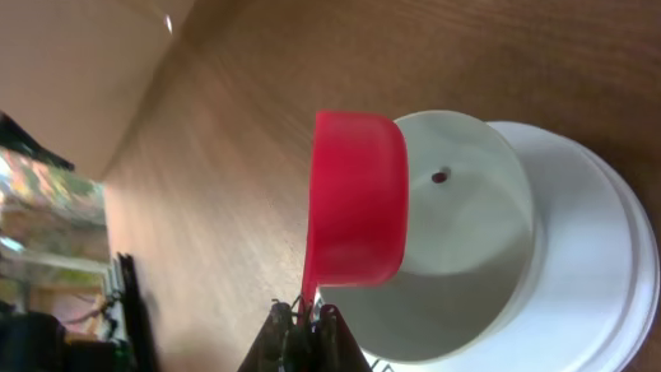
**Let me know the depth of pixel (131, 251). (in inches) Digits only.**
26.1

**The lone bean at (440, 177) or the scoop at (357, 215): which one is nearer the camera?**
scoop

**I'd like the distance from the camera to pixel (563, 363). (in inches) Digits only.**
7.2

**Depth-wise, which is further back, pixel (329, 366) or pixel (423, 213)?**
pixel (423, 213)

